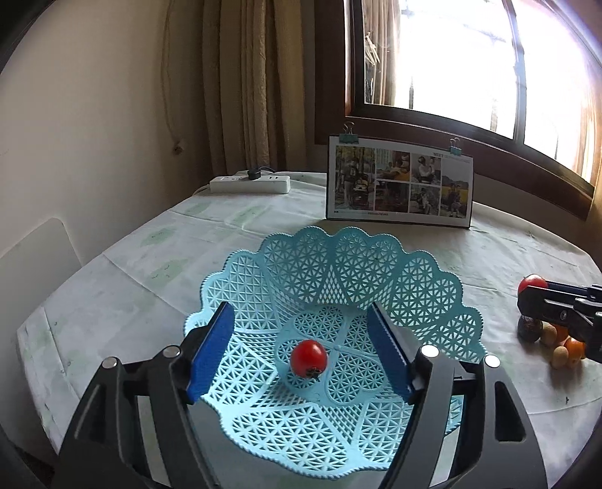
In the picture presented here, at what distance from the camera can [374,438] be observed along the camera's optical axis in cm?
9.7

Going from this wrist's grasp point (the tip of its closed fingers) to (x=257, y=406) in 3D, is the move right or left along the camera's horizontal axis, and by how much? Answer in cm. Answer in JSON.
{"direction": "left", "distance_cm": 2.6}

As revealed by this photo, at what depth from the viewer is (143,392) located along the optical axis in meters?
0.058

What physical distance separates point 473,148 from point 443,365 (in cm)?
83.5

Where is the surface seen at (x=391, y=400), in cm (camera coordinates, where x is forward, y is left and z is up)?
(13.1, -6.7, -11.1)

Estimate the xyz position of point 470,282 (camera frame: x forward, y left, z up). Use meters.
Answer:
(0.242, -0.226, -0.047)

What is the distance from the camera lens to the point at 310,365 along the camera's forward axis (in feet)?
0.462

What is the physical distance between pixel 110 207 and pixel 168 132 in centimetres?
32.1

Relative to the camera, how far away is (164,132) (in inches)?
24.22

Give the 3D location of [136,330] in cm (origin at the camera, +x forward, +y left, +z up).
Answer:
(18.5, 16.8, -8.6)

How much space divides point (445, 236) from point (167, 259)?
443 mm

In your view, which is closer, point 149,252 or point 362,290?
point 362,290

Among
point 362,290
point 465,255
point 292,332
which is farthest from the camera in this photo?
point 465,255

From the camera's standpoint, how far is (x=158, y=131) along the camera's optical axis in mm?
595

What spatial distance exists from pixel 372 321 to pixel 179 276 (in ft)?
0.791

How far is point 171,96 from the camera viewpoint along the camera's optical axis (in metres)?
0.577

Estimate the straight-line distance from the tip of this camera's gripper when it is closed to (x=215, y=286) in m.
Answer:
0.080

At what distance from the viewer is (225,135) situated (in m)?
0.745

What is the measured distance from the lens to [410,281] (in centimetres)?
20.5

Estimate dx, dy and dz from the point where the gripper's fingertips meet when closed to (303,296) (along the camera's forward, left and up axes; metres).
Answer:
(0.096, -0.004, -0.014)

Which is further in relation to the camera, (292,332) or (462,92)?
(462,92)

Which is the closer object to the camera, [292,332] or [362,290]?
[292,332]

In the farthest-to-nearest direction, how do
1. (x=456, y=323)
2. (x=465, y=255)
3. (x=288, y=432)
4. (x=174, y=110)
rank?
(x=174, y=110) → (x=465, y=255) → (x=456, y=323) → (x=288, y=432)

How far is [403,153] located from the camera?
346 mm

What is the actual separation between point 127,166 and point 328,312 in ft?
2.330

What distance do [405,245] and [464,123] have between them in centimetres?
72.7

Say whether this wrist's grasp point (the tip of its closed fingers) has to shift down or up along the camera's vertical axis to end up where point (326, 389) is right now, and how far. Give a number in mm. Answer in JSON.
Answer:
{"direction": "down", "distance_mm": 72}
